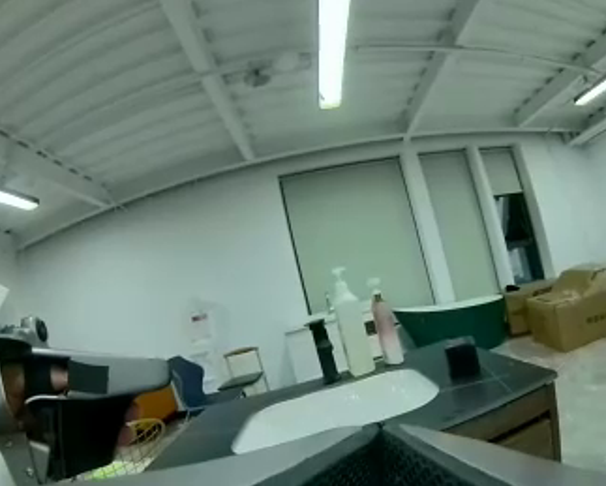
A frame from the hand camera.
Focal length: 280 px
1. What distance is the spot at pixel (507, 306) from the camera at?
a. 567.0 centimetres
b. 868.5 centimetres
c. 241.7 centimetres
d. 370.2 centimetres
c
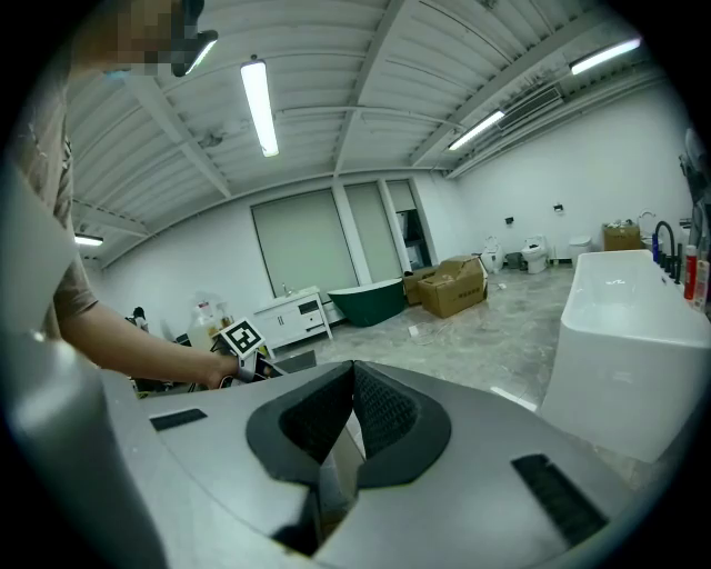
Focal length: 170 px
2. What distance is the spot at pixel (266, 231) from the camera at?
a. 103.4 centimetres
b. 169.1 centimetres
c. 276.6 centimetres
c
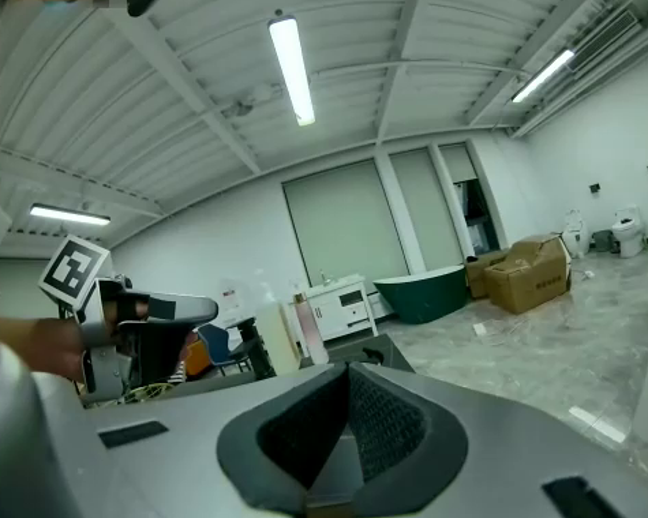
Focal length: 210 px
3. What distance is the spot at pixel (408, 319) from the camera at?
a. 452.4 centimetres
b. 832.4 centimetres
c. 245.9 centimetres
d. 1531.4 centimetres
c
